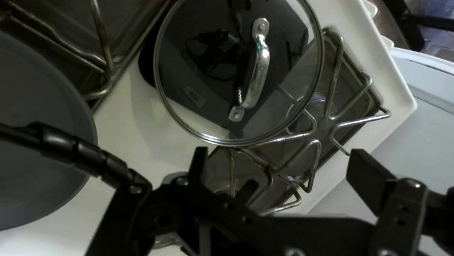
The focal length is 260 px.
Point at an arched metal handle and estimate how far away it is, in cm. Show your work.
Position in the image: (246, 94)
Endpoints: (241, 119), (267, 21)
Span in pixels = √((267 − 241)² + (119 − 21)²) = 101 px
True span ≈ 13.2 cm
Distance from the camera = focal length × true span / span in pixels = 260 × 13.2 / 101 = 34.0 cm
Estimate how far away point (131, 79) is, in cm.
29.7
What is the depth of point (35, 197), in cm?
29.2
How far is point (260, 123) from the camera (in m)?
0.390
